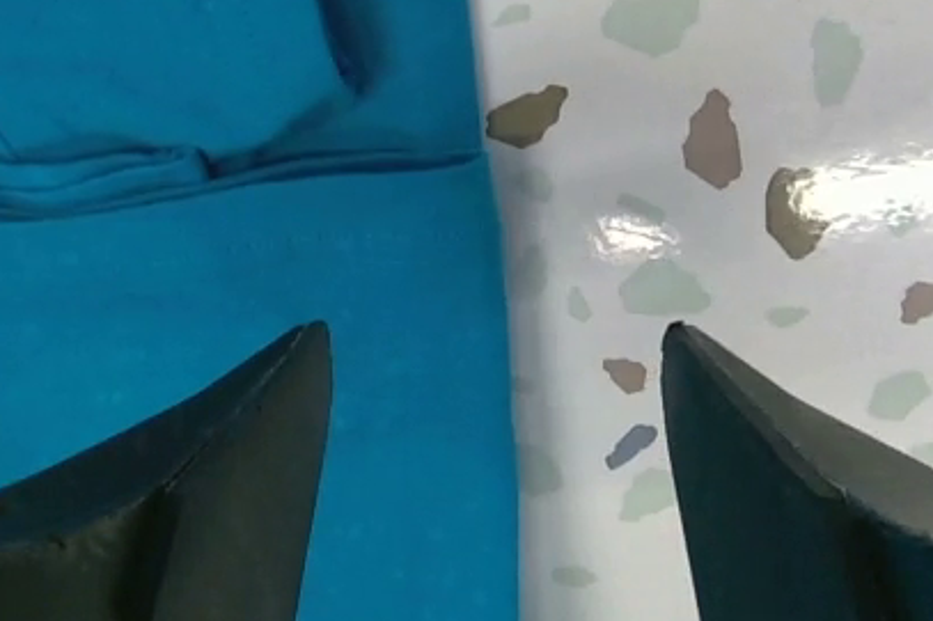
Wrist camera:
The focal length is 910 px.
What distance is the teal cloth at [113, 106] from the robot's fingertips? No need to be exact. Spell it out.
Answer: eleven centimetres
